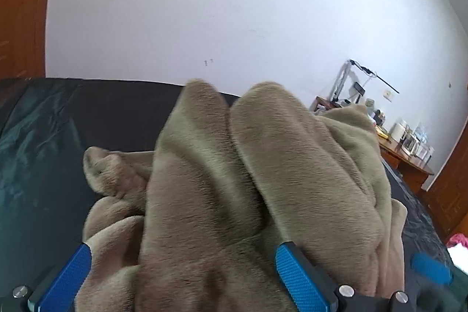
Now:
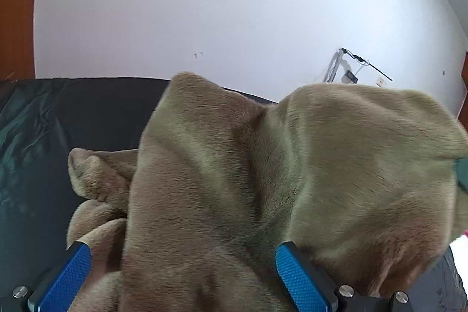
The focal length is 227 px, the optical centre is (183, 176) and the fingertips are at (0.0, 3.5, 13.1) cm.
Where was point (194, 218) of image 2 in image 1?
[209, 217]
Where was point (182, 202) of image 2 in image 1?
[198, 202]
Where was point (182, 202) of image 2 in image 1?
[197, 202]
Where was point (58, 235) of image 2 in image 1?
[72, 231]
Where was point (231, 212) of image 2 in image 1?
[241, 215]
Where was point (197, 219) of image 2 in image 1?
[211, 219]
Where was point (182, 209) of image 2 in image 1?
[198, 208]
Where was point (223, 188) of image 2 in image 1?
[234, 193]
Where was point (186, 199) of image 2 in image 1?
[202, 199]
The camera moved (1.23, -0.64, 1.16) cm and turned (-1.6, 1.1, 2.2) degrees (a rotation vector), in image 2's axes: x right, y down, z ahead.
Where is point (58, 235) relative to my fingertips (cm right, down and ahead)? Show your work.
Same point in image 1: (72, 231)
Lens distortion: too large to triangulate
Depth by eye: about 25.1 cm
Right of the camera: about -16.1 cm
Down from the camera: about 7.7 cm
From the fingertips = (right, down, depth) - fingertips = (-16.1, 7.7, 25.1) - (0.0, 3.5, 13.1) = (-16.1, 4.2, 12.0) cm
Between the fingers? no
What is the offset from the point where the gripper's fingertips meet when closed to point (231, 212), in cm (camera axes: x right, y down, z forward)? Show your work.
Same point in image 1: (241, 215)
Lens distortion: too large to triangulate
Depth by eye: about 13.2 cm
Right of the camera: about 2.9 cm
Down from the camera: about 2.2 cm
From the fingertips = (right, down, depth) - fingertips = (2.9, 2.2, 13.2) - (0.0, 3.5, 13.1) = (2.9, -1.3, 0.1) cm
Between the fingers? maybe
